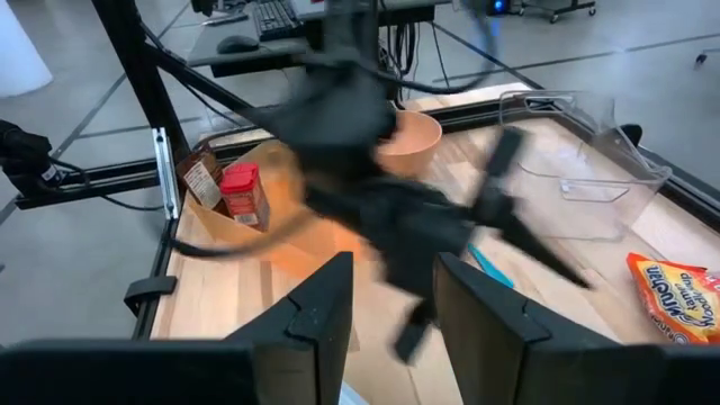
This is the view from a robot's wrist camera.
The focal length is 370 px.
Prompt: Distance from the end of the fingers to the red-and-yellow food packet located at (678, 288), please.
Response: about 0.414 metres

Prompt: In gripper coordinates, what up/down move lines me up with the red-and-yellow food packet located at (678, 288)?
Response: 0.154 metres down

